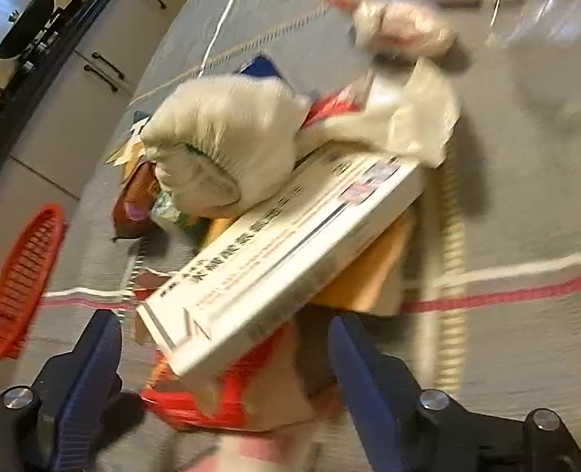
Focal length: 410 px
Input: Depth reading at the point at [468, 293]?
Output: about 14.7 cm
Input: What is the distance between the point at [468, 293] and the point at [205, 10], measured point to point?
Output: about 48.0 cm
Input: Which is at a greater distance from the camera, the point at [205, 10] or the point at [450, 204]?
Output: the point at [205, 10]
